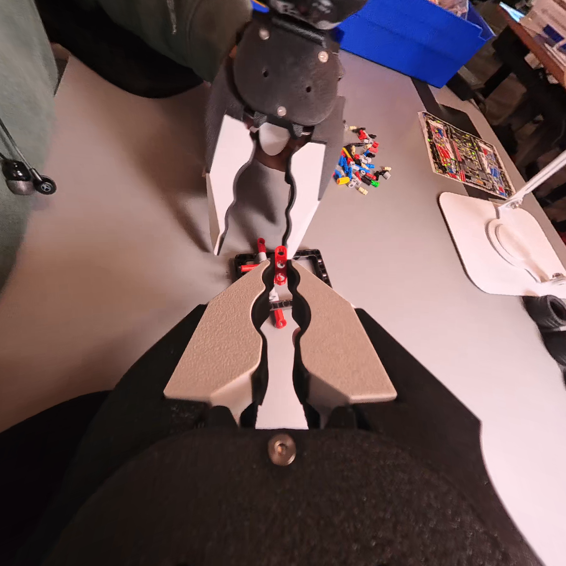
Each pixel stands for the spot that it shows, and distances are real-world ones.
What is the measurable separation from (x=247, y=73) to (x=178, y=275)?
0.503 feet

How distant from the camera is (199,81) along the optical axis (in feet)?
0.979

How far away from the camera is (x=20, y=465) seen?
120 mm

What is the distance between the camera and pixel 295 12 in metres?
0.127

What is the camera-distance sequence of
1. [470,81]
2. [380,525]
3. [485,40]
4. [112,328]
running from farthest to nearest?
[470,81] > [485,40] > [112,328] > [380,525]

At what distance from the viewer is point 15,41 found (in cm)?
17.0

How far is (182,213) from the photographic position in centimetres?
22.5

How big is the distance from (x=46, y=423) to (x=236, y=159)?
0.654 feet

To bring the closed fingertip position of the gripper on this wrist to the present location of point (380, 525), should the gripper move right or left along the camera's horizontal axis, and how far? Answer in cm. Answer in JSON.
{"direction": "right", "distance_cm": 1.6}

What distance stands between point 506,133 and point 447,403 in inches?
93.28

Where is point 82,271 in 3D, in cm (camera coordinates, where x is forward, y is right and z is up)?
(18.1, -15.3, 0.9)

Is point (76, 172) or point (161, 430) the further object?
point (76, 172)

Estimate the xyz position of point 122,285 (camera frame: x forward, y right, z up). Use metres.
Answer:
(0.185, -0.125, -0.002)

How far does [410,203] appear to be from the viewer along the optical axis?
1.111ft

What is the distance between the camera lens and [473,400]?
0.787 ft

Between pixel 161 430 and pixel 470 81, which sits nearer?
pixel 161 430

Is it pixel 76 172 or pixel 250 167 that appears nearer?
pixel 76 172

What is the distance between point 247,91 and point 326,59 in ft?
0.188

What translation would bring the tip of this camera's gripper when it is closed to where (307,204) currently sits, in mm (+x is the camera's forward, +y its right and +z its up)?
(40, 19, 49)

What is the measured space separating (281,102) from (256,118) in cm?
2.0

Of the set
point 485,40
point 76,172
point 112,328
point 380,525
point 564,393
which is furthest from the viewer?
point 485,40

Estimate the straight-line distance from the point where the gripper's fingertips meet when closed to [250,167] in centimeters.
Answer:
17.4

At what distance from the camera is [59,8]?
0.251 m

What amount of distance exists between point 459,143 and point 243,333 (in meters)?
0.594

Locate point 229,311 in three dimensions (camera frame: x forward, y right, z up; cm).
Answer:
(9.2, -2.1, -1.1)

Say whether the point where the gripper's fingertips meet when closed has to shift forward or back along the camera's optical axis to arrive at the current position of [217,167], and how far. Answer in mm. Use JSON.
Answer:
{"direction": "forward", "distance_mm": 23}

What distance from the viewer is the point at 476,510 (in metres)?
0.043
